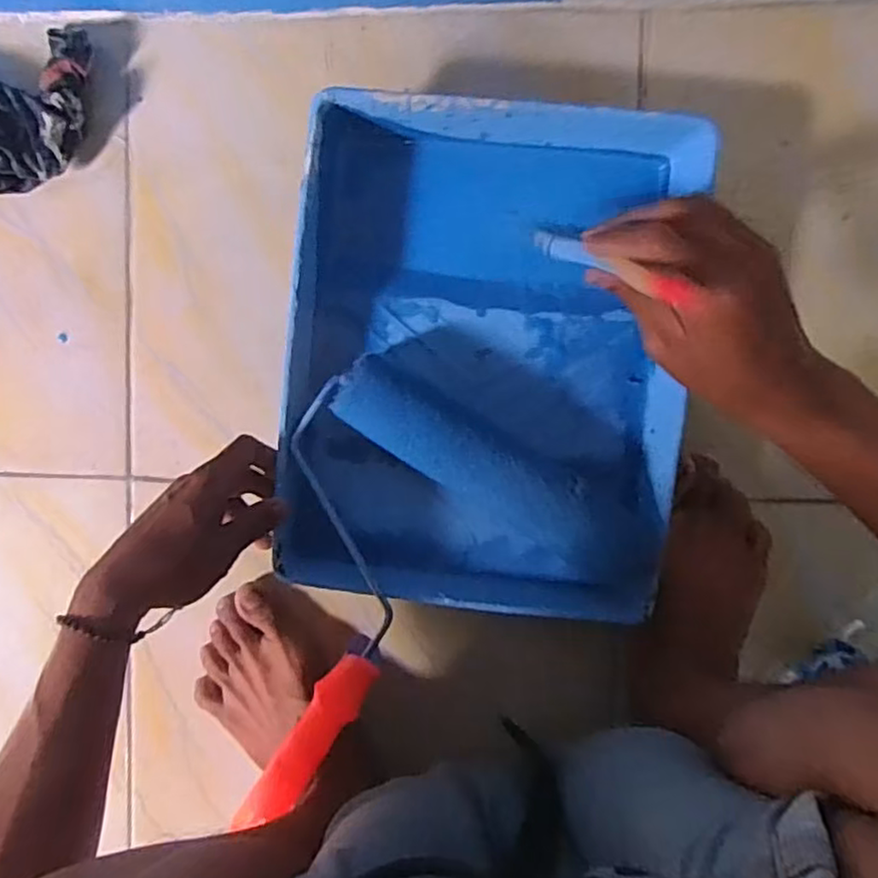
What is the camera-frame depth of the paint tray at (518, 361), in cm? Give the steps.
Opposite edges: (525, 100), (467, 611)
True span across the line of sight ~ 37.4 cm
Apparent span = sqrt((525 - 467)**2 + (611 - 100)**2) = 514 px
Focal length ~ 670 px
Depth = focal length * true span / apparent span = 670 * 37.4 / 514 = 48.8 cm
